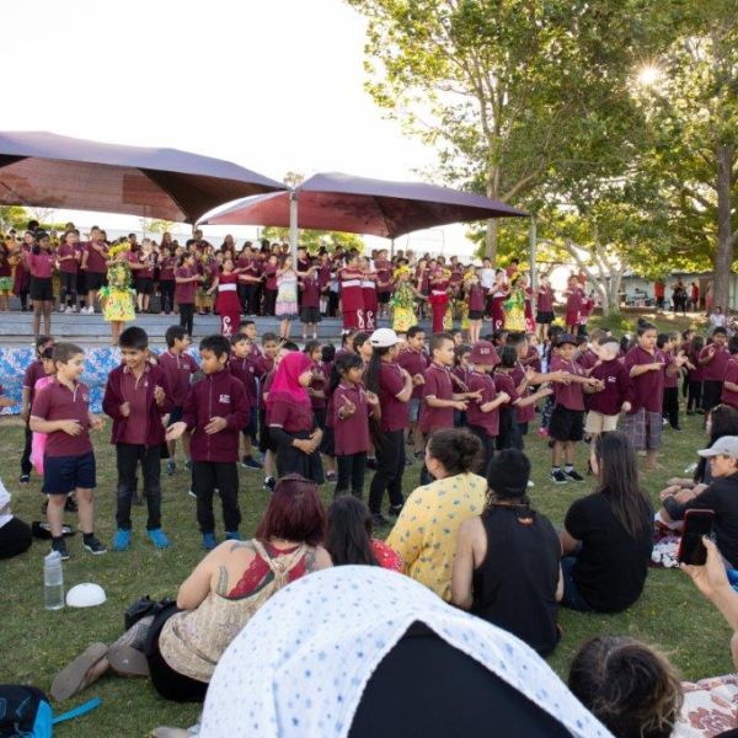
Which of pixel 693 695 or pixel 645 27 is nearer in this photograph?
pixel 693 695

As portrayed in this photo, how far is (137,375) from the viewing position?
5906 mm

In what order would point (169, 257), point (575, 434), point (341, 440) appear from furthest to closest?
point (169, 257)
point (575, 434)
point (341, 440)

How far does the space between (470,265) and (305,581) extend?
17.6m

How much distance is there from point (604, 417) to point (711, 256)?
78.9 feet

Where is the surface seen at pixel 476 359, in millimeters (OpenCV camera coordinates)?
(1156, -99, 7625)

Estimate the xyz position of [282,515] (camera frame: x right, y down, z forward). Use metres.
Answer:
(-0.40, 0.68, 3.29)

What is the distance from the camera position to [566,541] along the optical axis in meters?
4.79

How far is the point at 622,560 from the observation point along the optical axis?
4.63 m

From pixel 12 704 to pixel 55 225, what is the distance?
3428 cm

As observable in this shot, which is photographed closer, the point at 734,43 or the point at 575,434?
the point at 575,434

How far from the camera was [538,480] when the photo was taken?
8.41 m

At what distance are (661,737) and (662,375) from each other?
7.32 m

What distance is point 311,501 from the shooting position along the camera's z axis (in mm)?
3350

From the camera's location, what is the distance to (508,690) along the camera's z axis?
1122mm

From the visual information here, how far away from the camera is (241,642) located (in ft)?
3.95

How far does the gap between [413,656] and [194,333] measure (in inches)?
602

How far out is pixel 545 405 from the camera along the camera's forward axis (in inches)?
448

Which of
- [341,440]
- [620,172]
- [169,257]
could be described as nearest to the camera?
[341,440]

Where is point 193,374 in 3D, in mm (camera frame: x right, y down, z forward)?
(-1970, 62, 7977)

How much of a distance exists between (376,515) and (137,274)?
39.2ft

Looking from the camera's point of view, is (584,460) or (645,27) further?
(645,27)

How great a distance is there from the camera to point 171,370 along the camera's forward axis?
7637mm
